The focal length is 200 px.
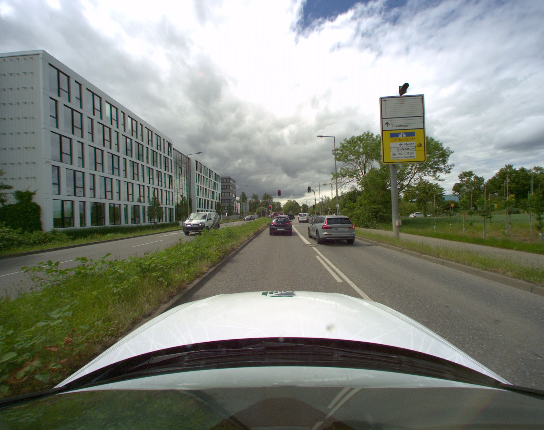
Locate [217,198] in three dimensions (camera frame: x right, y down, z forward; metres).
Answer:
(-22.08, -5.67, 77.22)

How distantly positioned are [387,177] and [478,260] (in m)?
25.3

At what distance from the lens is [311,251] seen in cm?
851

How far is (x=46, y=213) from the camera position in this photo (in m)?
20.4

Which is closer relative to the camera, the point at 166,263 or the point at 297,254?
the point at 166,263

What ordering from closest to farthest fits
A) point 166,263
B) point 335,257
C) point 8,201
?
point 166,263, point 335,257, point 8,201

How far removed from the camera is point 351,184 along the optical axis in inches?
1303

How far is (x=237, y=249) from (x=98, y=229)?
26.1m

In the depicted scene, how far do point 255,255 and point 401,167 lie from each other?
21.4 meters

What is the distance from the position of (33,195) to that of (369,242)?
102 ft

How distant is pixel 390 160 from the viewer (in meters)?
10.6

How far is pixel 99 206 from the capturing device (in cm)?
3133

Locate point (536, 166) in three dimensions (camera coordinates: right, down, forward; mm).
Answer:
(61964, -11040, 48439)

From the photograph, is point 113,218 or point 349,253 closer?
point 349,253

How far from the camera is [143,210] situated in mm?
35337

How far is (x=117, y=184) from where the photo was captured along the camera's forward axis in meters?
30.0

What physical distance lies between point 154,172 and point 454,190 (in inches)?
2458

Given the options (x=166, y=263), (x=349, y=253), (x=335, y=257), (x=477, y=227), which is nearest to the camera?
(x=166, y=263)

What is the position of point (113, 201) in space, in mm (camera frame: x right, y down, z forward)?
(-22891, -1723, 28616)

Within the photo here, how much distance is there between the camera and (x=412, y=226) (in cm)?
2405

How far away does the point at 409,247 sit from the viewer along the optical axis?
7.72 meters

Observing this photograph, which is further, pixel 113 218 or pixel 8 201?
pixel 113 218

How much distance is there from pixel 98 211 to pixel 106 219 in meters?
5.75
